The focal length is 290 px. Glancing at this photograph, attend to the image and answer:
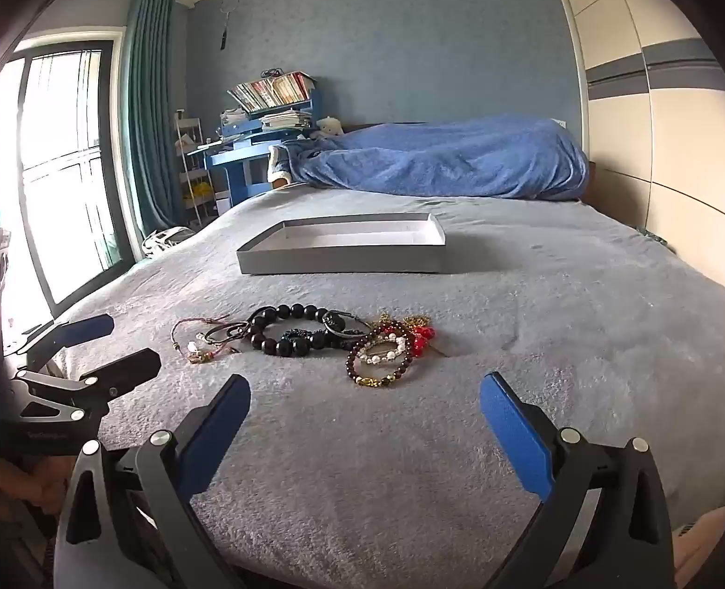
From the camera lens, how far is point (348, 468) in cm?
13.6

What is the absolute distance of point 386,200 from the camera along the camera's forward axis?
857 mm

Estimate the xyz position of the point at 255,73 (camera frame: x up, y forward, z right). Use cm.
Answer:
(171.9, 161.8, -82.6)

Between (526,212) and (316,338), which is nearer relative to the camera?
(316,338)

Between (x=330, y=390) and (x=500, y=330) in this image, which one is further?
(x=500, y=330)

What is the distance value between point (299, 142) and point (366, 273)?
3.977ft

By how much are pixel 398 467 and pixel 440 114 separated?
6.560ft

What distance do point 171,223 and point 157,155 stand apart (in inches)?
21.96

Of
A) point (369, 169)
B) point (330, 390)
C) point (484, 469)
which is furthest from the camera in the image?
point (369, 169)

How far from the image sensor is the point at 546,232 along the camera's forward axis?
20.65 inches

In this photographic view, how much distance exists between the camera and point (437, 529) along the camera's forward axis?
0.328 feet

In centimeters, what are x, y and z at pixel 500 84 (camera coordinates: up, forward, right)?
(140.9, 137.0, 91.9)

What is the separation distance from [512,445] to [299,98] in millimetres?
2058

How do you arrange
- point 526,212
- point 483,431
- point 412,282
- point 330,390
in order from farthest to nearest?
1. point 526,212
2. point 412,282
3. point 330,390
4. point 483,431

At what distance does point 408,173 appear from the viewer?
3.513 feet

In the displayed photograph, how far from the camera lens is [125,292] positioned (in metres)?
0.366

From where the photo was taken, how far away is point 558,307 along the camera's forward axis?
261 mm

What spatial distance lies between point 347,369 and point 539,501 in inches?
6.34

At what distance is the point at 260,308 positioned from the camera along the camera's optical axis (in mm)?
303

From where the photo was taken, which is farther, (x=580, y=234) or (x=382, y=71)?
(x=382, y=71)

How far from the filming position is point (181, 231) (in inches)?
61.94

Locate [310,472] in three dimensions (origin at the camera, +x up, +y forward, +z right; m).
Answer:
(-0.098, 0.134, -0.029)

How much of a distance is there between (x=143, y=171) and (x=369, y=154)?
1608 millimetres
